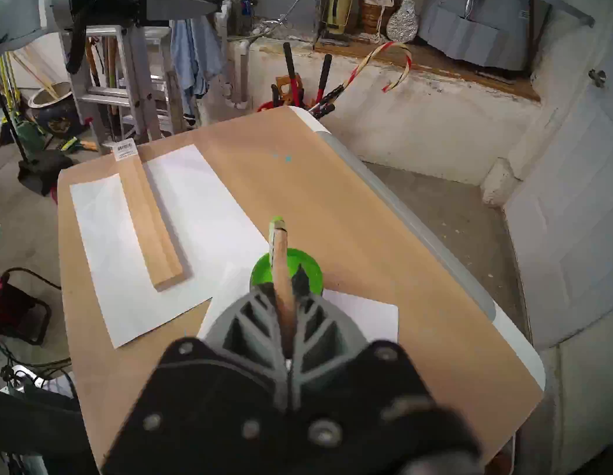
[INFO] measured depth of the spot at pixel (508,421): 28.2 cm
[INFO] range offset the spot at pixel (361,92) behind the spot at pixel (456,332): 100.4 cm
[INFO] depth at the spot at pixel (280,110): 56.5 cm
[INFO] the spot at pixel (73,40) camera distance: 21.9 cm
